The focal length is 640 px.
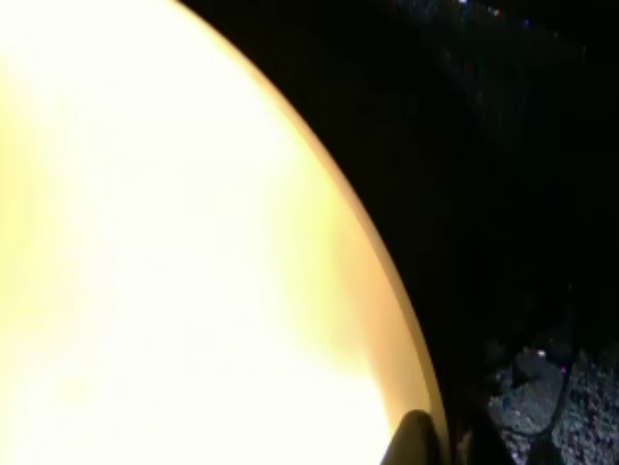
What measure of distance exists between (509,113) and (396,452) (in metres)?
0.063

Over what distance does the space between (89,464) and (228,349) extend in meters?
0.040

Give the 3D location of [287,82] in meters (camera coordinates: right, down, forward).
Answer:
(-0.004, -0.028, 0.123)

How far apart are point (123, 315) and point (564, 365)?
0.276ft

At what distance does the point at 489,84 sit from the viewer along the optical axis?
111mm

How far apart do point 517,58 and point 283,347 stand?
0.066 meters

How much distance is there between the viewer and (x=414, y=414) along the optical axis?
88mm

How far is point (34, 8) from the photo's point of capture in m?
0.121

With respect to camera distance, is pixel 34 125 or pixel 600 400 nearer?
pixel 600 400

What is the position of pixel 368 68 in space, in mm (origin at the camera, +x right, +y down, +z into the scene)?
(11, -30, 118)

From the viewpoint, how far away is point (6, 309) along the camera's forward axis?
0.142 meters

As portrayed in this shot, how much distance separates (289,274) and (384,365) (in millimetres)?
23

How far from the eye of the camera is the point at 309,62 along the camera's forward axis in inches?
4.79

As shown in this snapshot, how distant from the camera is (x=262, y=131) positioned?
0.362 ft

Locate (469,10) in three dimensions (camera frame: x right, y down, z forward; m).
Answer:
(0.028, -0.039, 0.110)

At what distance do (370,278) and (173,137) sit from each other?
4.3 centimetres

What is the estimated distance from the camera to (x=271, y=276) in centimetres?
11.6

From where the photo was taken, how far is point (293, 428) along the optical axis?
11.8 centimetres

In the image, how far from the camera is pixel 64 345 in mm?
138
